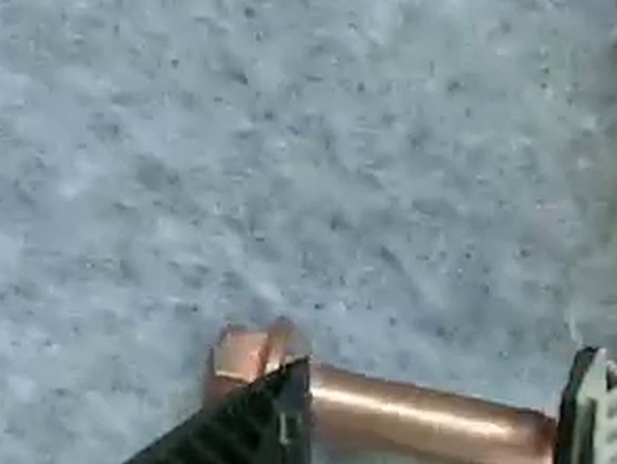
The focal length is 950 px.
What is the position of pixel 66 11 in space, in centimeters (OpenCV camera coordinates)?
(-3.1, -2.8, 12.4)

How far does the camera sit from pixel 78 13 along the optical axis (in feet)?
0.408

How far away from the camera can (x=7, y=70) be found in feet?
0.408

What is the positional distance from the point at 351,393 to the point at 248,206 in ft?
0.095

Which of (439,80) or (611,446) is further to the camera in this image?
(439,80)

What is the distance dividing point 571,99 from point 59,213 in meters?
0.072

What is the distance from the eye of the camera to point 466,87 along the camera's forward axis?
0.131m

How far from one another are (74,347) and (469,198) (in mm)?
58

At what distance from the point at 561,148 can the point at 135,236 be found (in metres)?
0.061

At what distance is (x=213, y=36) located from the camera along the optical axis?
127 millimetres

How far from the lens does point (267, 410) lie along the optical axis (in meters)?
0.116

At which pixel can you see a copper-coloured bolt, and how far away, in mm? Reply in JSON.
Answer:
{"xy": [406, 420], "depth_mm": 125}

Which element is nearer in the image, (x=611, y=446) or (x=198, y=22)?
(x=611, y=446)

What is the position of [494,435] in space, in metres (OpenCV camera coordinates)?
(0.025, 0.027, 0.125)

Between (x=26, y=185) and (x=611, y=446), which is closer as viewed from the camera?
(x=611, y=446)

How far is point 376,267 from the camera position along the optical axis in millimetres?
133

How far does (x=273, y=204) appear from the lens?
0.130 metres

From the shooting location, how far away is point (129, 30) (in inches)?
4.93
